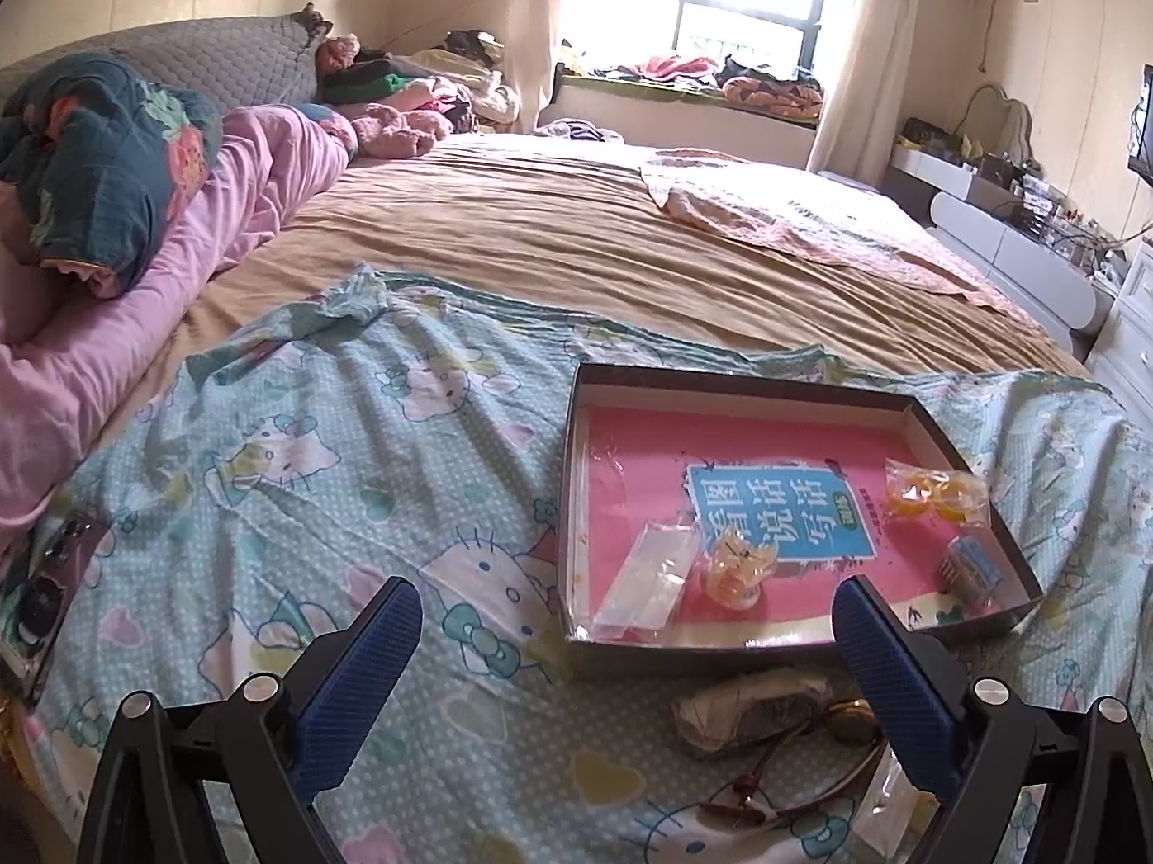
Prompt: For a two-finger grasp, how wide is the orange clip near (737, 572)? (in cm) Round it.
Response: My estimate is 3 cm.

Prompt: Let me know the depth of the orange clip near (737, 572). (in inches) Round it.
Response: I'd say 10 in.

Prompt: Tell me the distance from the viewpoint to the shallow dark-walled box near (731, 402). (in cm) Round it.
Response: It's 40 cm away.

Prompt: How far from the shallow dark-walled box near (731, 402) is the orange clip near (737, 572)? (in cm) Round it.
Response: Looks like 18 cm.

